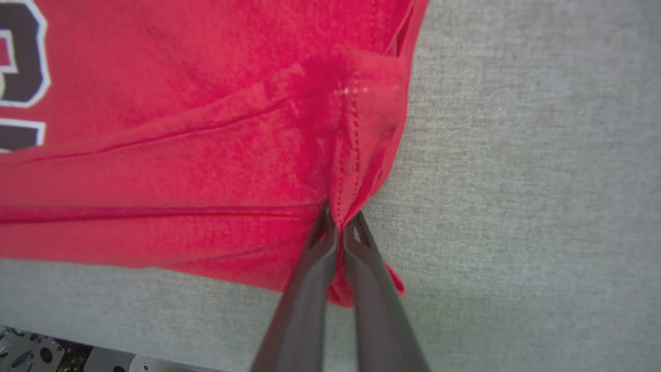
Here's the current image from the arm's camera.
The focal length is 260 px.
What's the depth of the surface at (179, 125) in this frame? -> About 9.1cm.
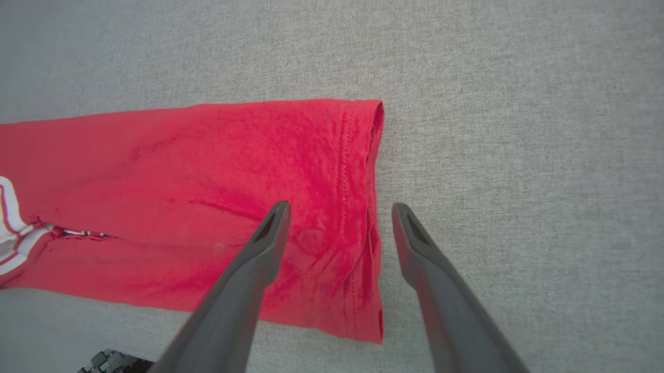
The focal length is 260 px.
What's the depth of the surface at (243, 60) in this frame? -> About 18.4cm.
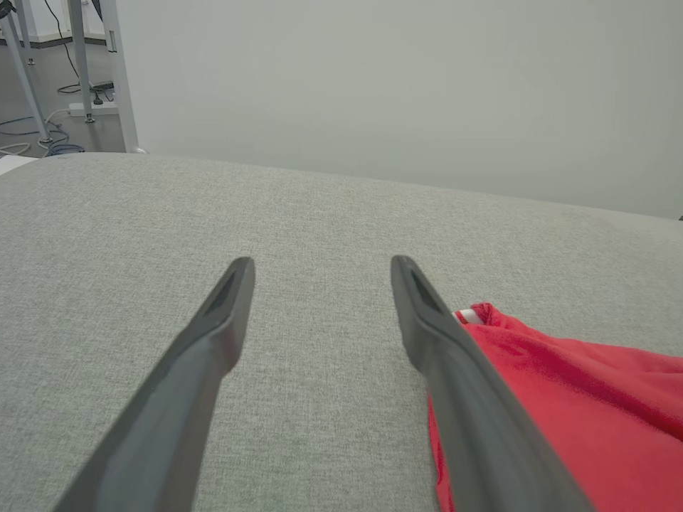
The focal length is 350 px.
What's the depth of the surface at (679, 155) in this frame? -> About 67.2cm.
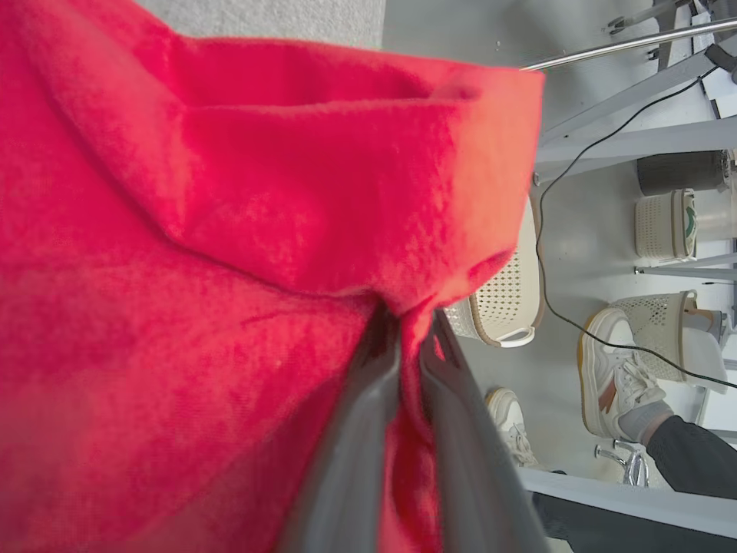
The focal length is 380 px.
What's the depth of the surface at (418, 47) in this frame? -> About 81.3cm.
